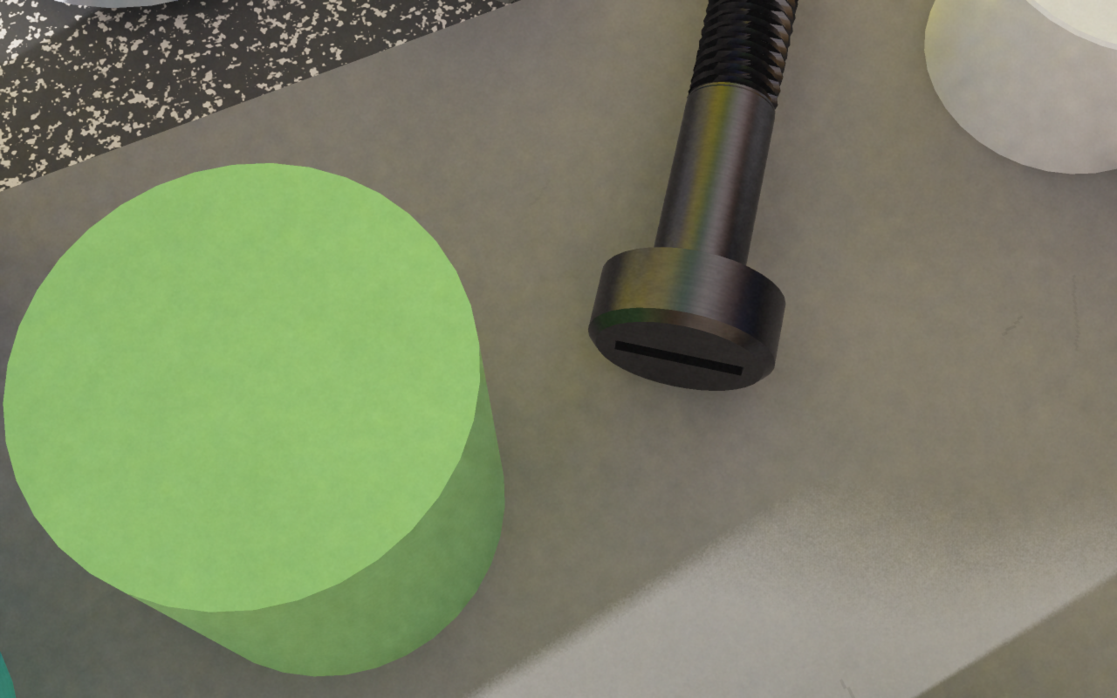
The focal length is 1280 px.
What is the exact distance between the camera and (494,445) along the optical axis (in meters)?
0.183

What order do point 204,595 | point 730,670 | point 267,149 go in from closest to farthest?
1. point 204,595
2. point 730,670
3. point 267,149

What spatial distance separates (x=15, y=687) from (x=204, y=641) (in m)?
0.030

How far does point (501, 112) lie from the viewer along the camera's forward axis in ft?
0.782

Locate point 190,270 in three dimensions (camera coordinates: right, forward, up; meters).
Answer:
(-0.046, 0.159, 0.010)

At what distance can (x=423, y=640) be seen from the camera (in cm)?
20.1

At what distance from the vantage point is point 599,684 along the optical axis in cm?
20.1

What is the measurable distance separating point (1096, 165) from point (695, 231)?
0.080 meters

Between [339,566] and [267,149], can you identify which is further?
[267,149]

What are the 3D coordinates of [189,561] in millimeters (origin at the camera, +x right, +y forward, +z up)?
(-42, 146, -24)

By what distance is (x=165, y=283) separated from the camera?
0.158 m

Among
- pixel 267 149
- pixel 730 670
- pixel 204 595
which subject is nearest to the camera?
pixel 204 595

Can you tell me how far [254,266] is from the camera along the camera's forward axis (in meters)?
0.159

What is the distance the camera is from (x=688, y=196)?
0.207 meters

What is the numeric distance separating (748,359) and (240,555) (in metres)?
0.087

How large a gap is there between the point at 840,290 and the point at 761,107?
3.6 cm

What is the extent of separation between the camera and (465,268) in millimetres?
227

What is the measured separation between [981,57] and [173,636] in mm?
166

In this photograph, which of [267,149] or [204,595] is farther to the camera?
[267,149]

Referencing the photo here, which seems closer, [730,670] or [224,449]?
[224,449]

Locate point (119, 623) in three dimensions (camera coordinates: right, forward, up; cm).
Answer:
(-7.0, 20.5, -4.4)

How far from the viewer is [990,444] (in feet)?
0.704

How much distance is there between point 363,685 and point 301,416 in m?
0.067
